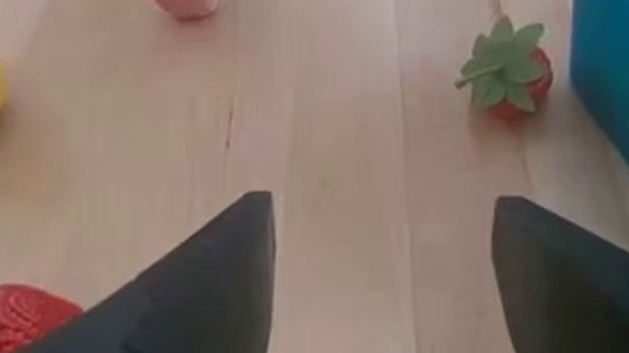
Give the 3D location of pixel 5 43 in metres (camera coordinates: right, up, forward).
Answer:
(-0.159, 0.069, 0.348)

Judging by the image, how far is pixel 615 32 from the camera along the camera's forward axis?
0.815 feet

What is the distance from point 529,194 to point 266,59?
13.7cm

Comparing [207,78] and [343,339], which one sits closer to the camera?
[343,339]

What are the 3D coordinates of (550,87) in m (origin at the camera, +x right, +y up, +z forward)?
(0.104, 0.039, 0.299)

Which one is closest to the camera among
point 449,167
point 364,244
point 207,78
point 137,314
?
point 137,314

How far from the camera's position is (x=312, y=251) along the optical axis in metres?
0.255

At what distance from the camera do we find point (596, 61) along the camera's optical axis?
269mm

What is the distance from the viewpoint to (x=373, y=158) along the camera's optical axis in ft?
0.922

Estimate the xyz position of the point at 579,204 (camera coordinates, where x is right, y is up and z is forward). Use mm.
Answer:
(100, -11, 259)

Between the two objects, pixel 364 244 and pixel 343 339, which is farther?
pixel 364 244

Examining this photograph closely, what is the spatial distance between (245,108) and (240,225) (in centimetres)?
21.7

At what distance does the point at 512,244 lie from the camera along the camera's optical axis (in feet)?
0.323

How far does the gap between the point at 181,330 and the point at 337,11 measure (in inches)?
11.65

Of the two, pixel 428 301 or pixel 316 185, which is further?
pixel 316 185

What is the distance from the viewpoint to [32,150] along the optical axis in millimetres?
299

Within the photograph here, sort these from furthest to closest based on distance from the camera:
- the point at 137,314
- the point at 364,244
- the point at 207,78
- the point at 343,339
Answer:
1. the point at 207,78
2. the point at 364,244
3. the point at 343,339
4. the point at 137,314

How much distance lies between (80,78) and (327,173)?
0.135 meters

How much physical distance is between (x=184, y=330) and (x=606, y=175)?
0.238 metres

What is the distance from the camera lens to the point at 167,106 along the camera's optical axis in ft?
1.017

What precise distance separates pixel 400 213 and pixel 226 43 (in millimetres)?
131

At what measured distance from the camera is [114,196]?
0.916ft

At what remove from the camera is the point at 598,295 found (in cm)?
7.6
